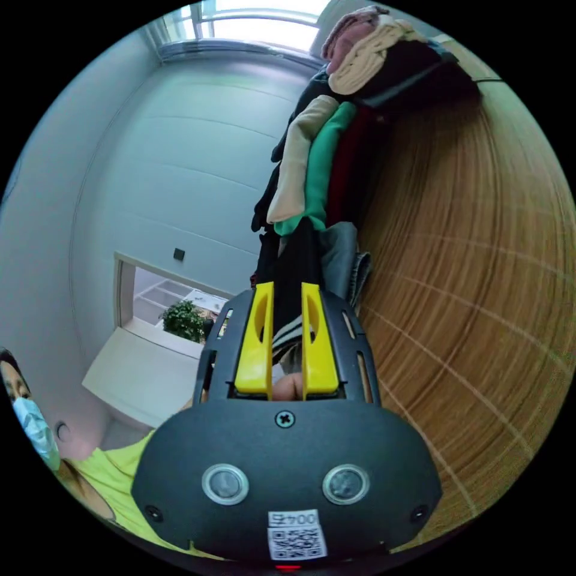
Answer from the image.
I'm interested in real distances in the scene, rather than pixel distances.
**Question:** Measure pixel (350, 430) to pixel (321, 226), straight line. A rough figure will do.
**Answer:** Roughly 342 mm.

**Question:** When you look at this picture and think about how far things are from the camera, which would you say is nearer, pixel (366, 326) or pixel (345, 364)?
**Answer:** Closer: pixel (345, 364)

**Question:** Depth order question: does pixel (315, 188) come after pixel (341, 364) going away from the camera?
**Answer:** yes

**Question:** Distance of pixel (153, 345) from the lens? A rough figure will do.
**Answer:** The depth is 1278 mm.

